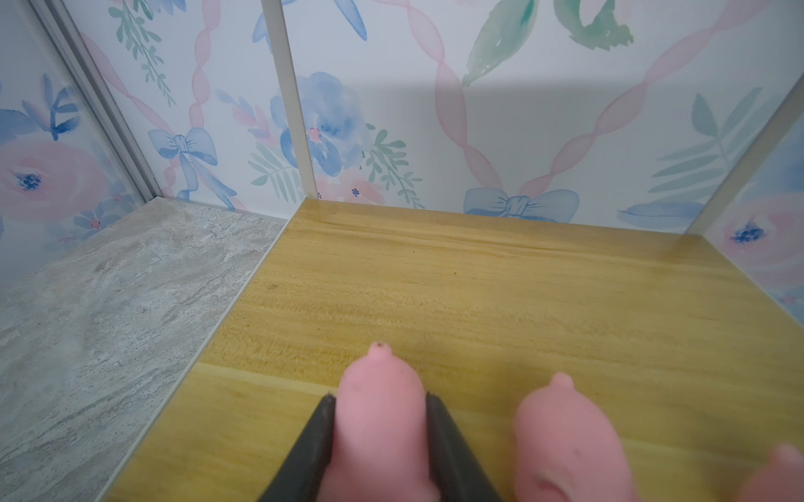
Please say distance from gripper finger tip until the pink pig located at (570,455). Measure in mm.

Approx. 58 mm.

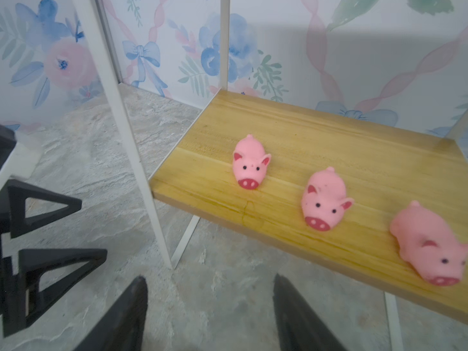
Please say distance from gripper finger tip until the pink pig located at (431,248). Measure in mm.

Approx. 146 mm.

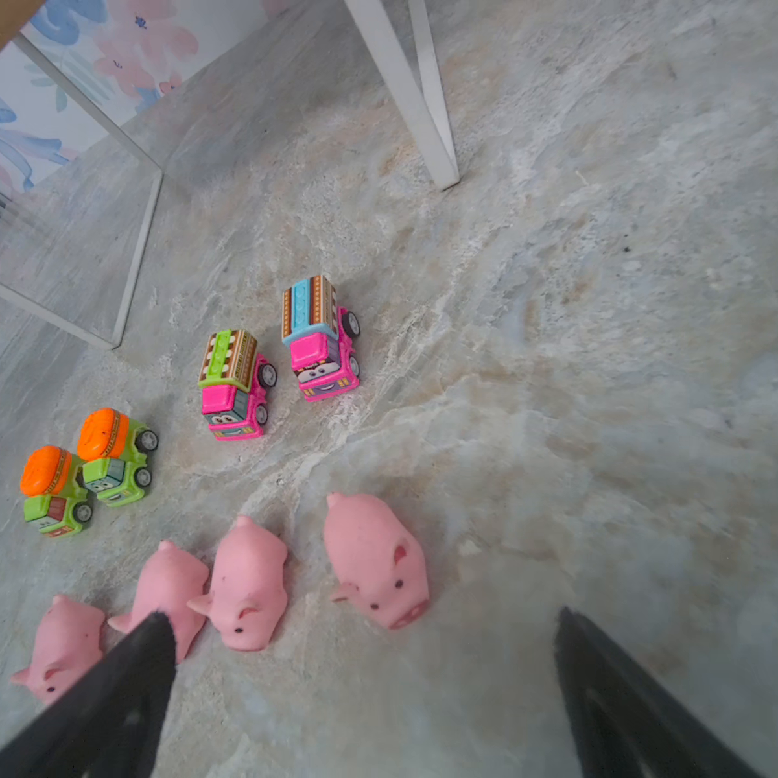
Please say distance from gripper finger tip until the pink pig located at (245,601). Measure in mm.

Approx. 95 mm.

